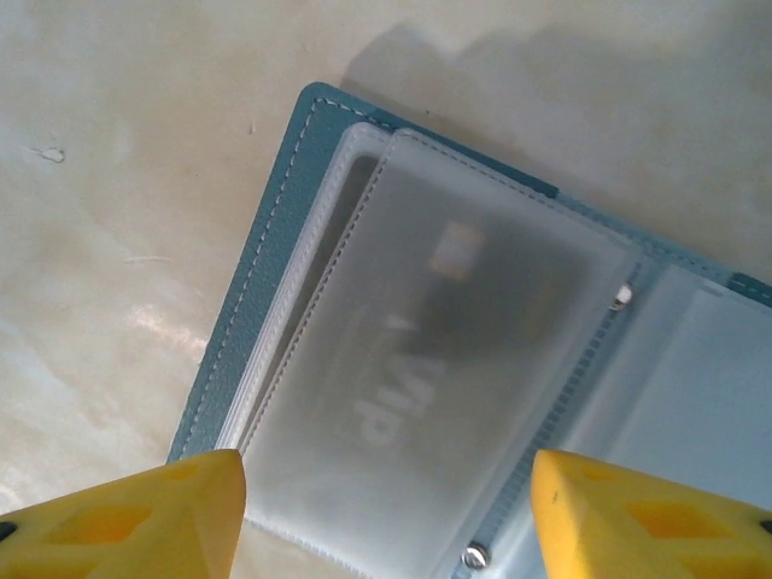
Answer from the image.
Is the gripper lined up with the holder at 251,284 to within 2 centimetres? Answer: no
Estimate how much forward motion is left before the fingertips draw even with the holder at 251,284. Reply in plain English. Answer: Ignoring sideways offset, the holder at 251,284 is ahead of the fingertips along the tool axis by 3.0 centimetres.
